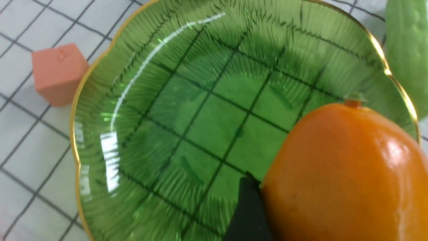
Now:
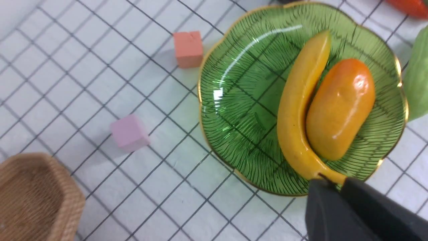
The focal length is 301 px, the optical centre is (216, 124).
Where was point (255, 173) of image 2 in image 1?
out of view
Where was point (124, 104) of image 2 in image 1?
out of view
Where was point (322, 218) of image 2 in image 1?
on the gripper
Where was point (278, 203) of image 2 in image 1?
out of view
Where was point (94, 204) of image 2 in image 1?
out of view
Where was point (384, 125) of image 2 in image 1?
hidden
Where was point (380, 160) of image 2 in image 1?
hidden
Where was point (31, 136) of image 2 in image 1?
out of view
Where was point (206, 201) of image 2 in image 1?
out of view
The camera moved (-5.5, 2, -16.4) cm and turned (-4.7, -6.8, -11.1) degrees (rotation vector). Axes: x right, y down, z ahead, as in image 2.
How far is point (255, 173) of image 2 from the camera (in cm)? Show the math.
Match in image 1: out of view, so can't triangulate
Depth by eye ≈ 37.6 cm
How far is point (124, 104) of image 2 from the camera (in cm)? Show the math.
Match in image 1: out of view, so can't triangulate
Depth by eye ≈ 45.8 cm
